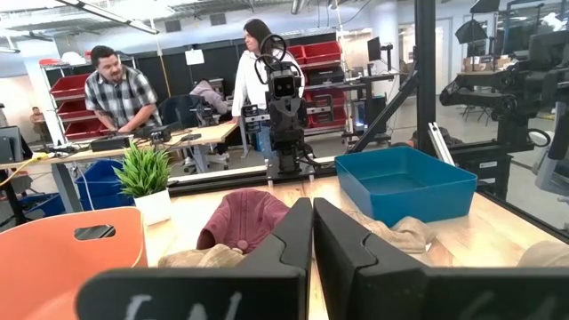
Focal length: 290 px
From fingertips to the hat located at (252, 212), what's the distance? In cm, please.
41.3
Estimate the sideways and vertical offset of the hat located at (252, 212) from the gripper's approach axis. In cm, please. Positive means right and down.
-7.3, 20.0
